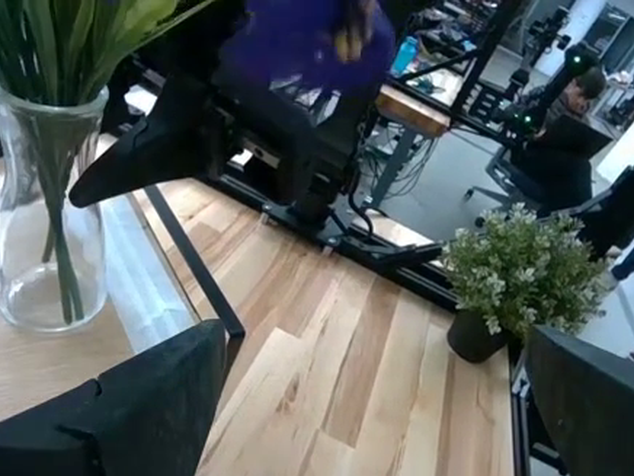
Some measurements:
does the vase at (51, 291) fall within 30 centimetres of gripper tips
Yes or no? Yes.
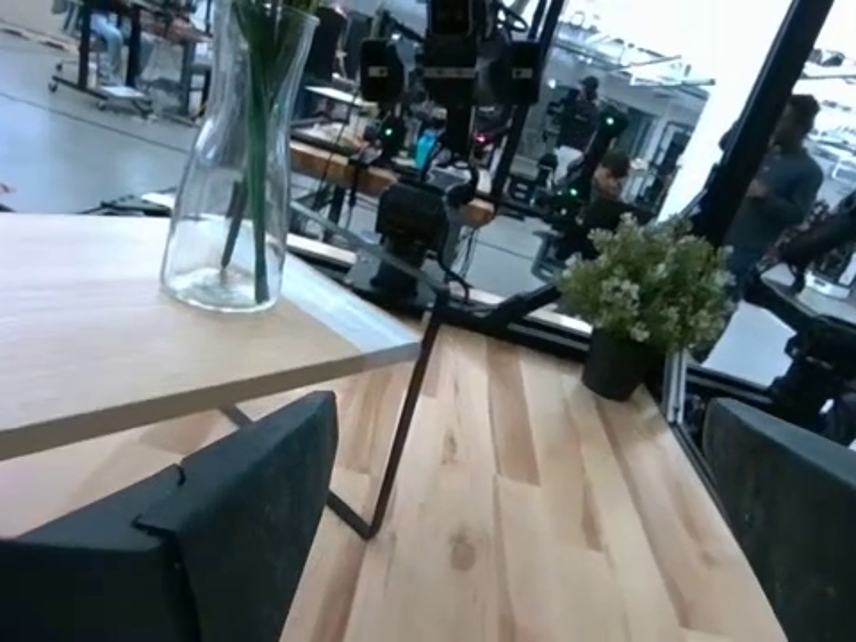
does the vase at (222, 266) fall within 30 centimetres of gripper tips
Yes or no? Yes.
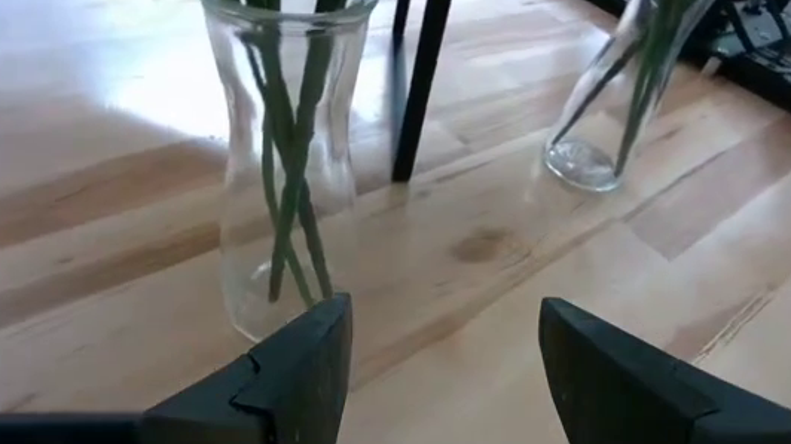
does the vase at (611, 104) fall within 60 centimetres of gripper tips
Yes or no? Yes.
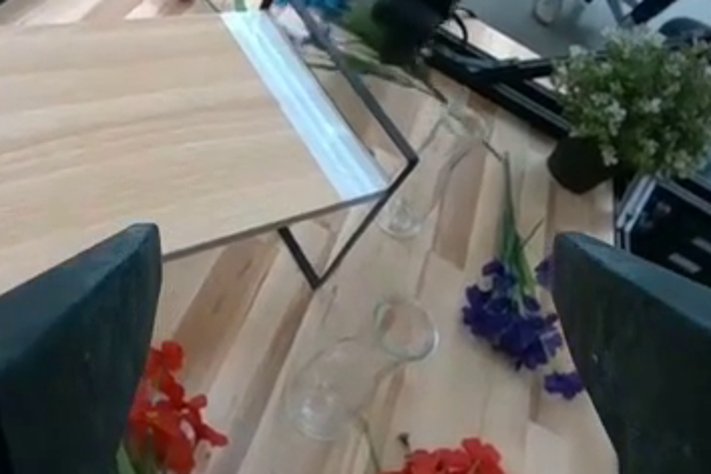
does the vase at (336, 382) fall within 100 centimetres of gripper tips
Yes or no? Yes.
